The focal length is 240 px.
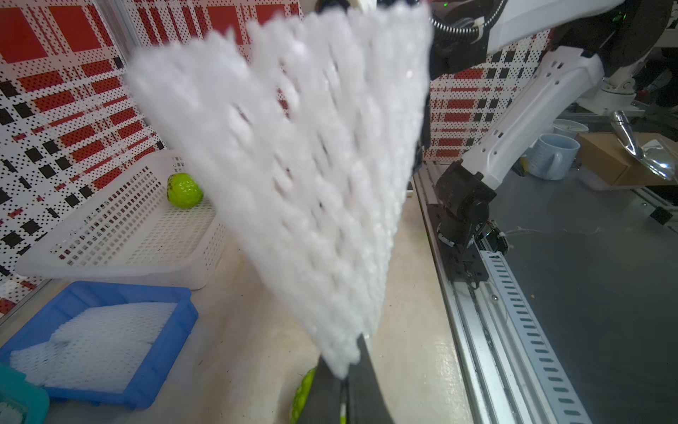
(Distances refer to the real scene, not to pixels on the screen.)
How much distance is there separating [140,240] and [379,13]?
25.10 inches

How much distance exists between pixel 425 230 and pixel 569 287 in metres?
0.252

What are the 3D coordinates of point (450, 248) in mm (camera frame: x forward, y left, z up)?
(466, -210, -72)

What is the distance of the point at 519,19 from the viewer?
255mm

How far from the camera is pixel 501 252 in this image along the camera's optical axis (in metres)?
0.470

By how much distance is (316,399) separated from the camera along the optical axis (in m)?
0.062

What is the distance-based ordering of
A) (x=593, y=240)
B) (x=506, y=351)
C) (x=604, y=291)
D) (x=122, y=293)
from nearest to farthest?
(x=506, y=351)
(x=122, y=293)
(x=604, y=291)
(x=593, y=240)

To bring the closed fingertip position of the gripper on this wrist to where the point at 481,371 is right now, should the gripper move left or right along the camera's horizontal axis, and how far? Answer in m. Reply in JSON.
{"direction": "right", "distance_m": 0.189}

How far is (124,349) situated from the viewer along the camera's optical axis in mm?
306

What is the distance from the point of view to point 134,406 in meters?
0.289

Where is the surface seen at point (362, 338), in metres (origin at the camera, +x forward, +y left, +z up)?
(0.076, -0.006, -0.039)

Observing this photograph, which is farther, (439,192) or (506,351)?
(439,192)

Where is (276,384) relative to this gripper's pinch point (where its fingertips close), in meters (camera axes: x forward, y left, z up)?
(0.220, 0.088, -0.167)

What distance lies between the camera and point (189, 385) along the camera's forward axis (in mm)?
316

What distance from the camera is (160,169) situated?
58.9 cm

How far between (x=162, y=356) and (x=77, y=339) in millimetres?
112

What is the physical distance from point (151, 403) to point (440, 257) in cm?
48.4

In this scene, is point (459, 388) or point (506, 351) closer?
point (459, 388)

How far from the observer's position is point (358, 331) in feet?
0.245

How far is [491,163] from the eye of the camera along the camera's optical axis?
372 mm

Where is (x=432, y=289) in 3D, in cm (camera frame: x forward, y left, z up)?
(41.9, -15.7, -13.2)

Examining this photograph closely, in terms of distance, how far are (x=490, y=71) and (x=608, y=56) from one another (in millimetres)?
333

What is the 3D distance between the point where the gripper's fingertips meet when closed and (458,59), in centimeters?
27.8

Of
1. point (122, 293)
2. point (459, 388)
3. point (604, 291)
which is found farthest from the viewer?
point (604, 291)

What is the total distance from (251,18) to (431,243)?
63.3cm

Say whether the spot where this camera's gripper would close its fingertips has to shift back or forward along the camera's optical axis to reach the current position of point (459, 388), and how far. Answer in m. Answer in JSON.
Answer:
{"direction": "forward", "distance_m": 0.217}

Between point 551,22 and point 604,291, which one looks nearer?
point 551,22
